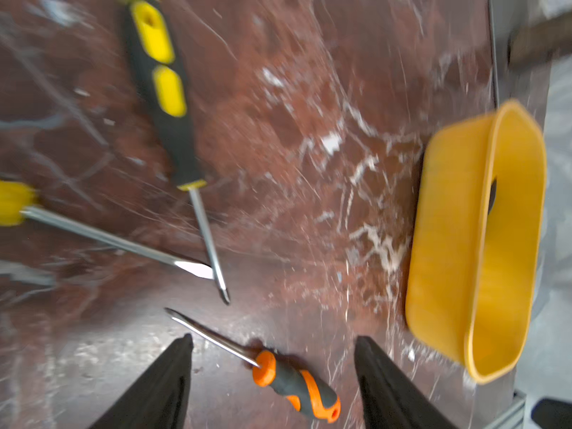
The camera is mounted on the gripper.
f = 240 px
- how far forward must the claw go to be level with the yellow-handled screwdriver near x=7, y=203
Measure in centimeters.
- 2.3cm.
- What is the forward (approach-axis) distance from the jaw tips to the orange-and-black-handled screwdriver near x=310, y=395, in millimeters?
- 34mm.
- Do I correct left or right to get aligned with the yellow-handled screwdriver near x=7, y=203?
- Left.
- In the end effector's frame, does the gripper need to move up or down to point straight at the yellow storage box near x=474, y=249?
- Down.
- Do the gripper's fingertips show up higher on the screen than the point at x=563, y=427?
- Yes.
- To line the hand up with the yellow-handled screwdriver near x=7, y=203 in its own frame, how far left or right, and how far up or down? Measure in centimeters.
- 10.3cm left, then 4.9cm up.
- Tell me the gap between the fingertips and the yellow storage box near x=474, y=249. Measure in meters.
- 0.203m.
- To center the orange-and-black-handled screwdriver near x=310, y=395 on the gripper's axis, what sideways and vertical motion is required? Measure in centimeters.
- 2.7cm right, then 9.5cm down.
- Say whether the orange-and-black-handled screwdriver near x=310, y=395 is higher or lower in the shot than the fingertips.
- Lower.
